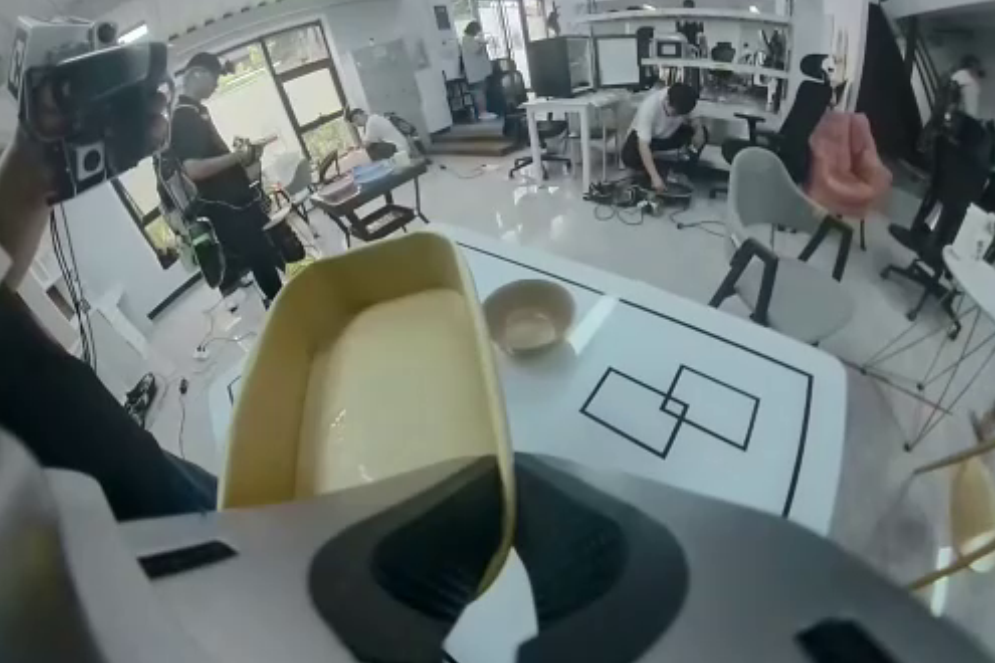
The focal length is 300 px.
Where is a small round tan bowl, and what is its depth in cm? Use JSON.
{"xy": [527, 312], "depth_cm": 41.2}
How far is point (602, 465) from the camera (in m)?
0.26
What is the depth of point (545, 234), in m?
2.11
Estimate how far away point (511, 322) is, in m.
0.41
